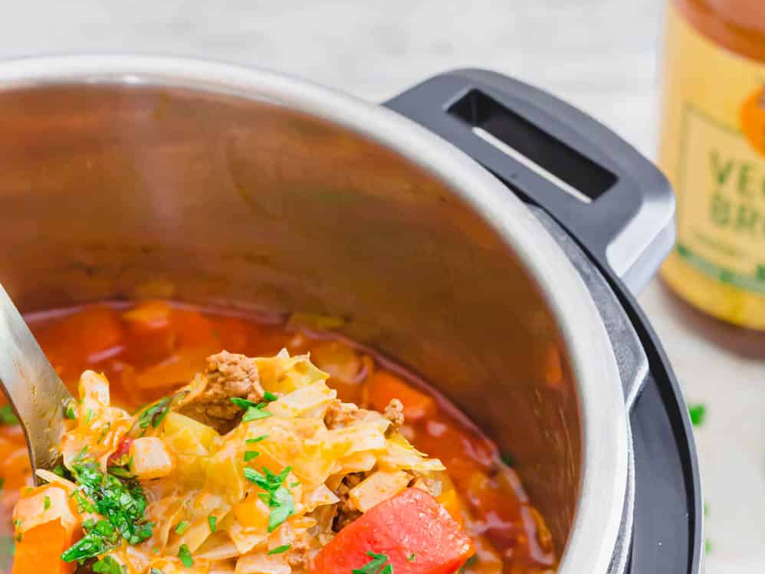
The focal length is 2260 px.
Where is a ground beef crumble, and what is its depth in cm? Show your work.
Position in the image: (221, 389)
Edge pixels: (193, 419), (252, 359)
Apparent size = √((252 - 193)² + (419 - 359)²) = 84 px
Physical size ≈ 1.9 cm
Depth = focal length · physical size / apparent size = 2260 · 1.9 / 84 = 51.1 cm
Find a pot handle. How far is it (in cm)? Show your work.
Position in the image: (553, 164)
Edge pixels: (428, 79), (670, 245)
Apparent size = √((670 - 428)² + (245 - 79)²) = 293 px
Physical size ≈ 7.0 cm
Depth = focal length · physical size / apparent size = 2260 · 7.0 / 293 = 54.0 cm
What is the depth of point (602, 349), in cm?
48.3
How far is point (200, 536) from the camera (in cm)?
50.4
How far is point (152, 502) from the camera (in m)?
0.514
